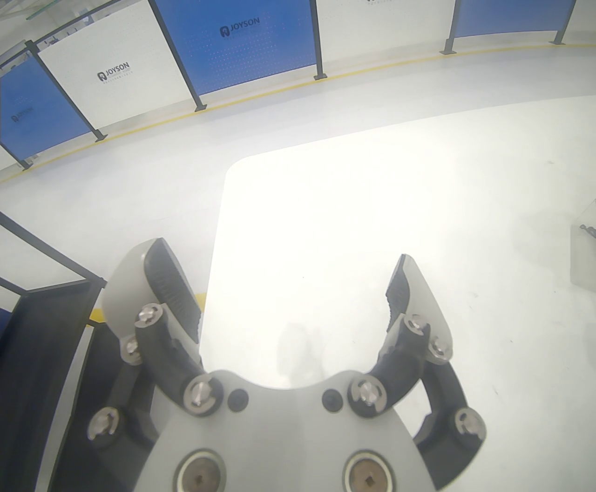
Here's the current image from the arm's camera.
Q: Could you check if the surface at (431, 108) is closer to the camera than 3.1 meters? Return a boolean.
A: true
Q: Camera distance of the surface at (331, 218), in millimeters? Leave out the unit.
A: 334
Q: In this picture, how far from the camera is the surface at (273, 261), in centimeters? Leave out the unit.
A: 31.0
